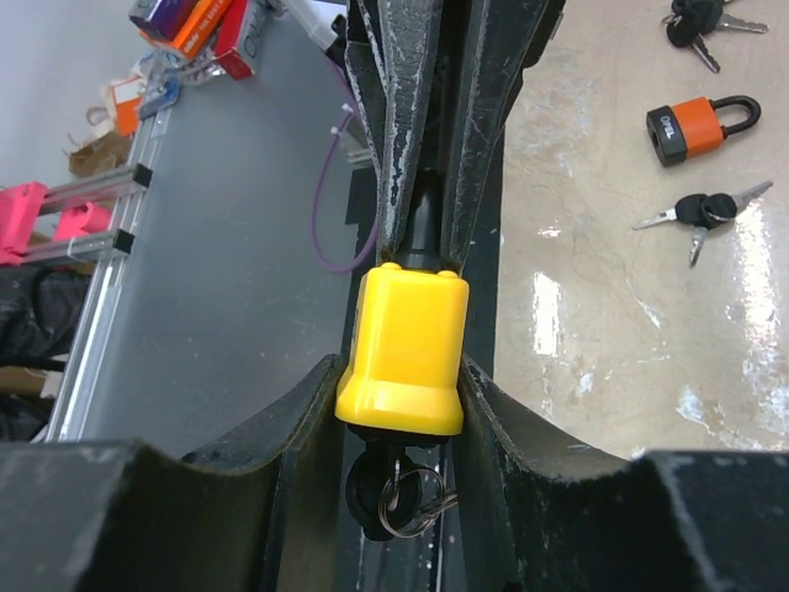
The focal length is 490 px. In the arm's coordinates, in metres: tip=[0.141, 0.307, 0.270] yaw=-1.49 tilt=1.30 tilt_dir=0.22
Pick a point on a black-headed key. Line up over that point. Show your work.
Black-headed key: at (380, 493)
Spot straight below the gripper: (556, 443)
Offset right in the image ≈ 0.008 m, ignoring height (the point only appears left of the landing spot because of the viewpoint)
Offset up in the image ≈ -0.038 m
Image right, in the arm's axes = (cos(yaw), sin(yaw)) = (cos(-1.49), sin(-1.49)) = (0.081, -0.997)
Image up, in the arm's axes = (-sin(yaw), cos(yaw)) = (0.997, 0.081)
Move = offset right × image right + offset up × image up = 0.008 × (0.081, -0.997) + (-0.038) × (0.997, 0.081) = (-0.037, -0.011) m
New position = tip + move = (0.141, 0.307) + (-0.037, -0.011) = (0.104, 0.296) m
Distance to move = √((-0.037)² + (-0.011)²) = 0.039 m
Already lined up (within 0.02 m)? 0.039 ≥ 0.02, so no
